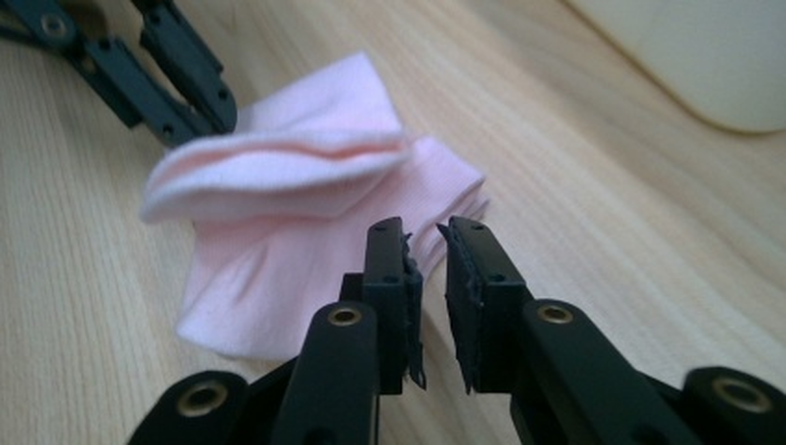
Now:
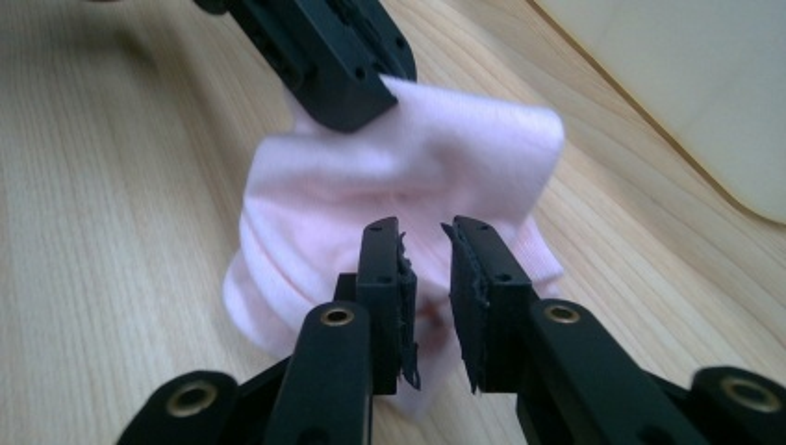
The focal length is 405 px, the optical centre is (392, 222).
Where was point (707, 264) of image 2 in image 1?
[659, 176]
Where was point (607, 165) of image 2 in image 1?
[561, 90]
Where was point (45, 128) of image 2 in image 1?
[33, 98]
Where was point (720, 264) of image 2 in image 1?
[673, 175]
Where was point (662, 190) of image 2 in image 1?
[619, 109]
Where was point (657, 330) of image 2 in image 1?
[599, 240]
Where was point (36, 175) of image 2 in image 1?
[25, 138]
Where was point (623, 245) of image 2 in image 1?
[572, 163]
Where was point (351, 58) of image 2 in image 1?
moved
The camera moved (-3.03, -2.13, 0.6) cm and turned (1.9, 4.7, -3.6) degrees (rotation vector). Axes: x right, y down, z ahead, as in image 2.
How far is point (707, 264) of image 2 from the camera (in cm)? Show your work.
Match in image 1: (659, 176)
Lens distortion: small
With the camera's turn undone = (659, 176) rotated by (-1.9, -4.7, 3.6) degrees = (615, 206)
Parallax in x = 615 − 707 = -92 px
Pixels from centre = 615 − 392 = 223 px
Depth = (focal length × move right − pixels from centre × move ahead) ÷ parallax = (405 × (-3.03) − 223 × 0.6) ÷ (-92) = (-1227.15 − 133.8) ÷ (-92) = -1360.95 ÷ (-92) = 14.8 cm
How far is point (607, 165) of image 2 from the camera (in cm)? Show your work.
Match in image 1: (561, 90)
Lens distortion: small
With the camera's turn undone = (561, 90) rotated by (-1.9, -4.7, 3.6) degrees = (529, 118)
Parallax in x = 529 − 607 = -78 px
Pixels from centre = 529 − 392 = 137 px
Depth = (focal length × move right − pixels from centre × move ahead) ÷ parallax = (405 × (-3.03) − 137 × 0.6) ÷ (-78) = (-1227.15 − 82.2) ÷ (-78) = -1309.35 ÷ (-78) = 16.8 cm
